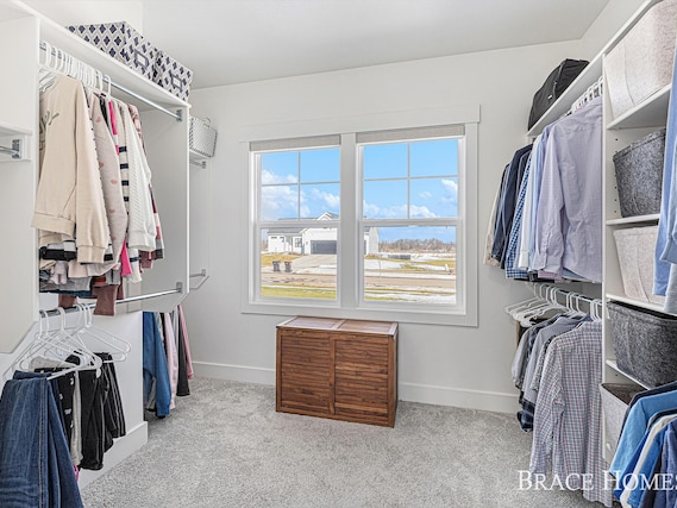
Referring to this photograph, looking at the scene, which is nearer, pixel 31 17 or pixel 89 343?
pixel 31 17

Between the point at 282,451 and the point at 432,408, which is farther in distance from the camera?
the point at 432,408

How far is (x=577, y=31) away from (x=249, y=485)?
338 cm

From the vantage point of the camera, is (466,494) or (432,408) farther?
(432,408)

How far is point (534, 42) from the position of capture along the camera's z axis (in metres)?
2.84

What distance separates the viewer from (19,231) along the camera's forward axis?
49.1 inches

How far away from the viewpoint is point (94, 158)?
129 centimetres

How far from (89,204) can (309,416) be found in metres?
2.09

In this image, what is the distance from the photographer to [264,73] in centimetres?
327

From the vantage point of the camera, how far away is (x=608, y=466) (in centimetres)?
171

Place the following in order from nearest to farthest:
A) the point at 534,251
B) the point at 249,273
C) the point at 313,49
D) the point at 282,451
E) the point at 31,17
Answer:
the point at 31,17 < the point at 534,251 < the point at 282,451 < the point at 313,49 < the point at 249,273

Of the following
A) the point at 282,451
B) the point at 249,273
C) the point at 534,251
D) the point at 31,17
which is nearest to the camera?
the point at 31,17

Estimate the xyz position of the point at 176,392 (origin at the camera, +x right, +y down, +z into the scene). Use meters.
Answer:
(-1.19, 1.02, 2.88)

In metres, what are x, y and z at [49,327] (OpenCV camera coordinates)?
(-1.28, 0.33, 1.71)

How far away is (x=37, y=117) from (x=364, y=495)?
2.03 meters

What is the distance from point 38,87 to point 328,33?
6.38ft

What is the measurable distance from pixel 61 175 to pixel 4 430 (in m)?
0.83

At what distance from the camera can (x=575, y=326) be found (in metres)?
2.07

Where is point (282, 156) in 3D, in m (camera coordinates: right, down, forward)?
(-0.49, -0.85, 3.46)

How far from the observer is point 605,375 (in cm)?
172

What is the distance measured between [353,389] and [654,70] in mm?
2239

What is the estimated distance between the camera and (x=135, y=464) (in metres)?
2.10

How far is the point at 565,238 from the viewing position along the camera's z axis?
1853 millimetres
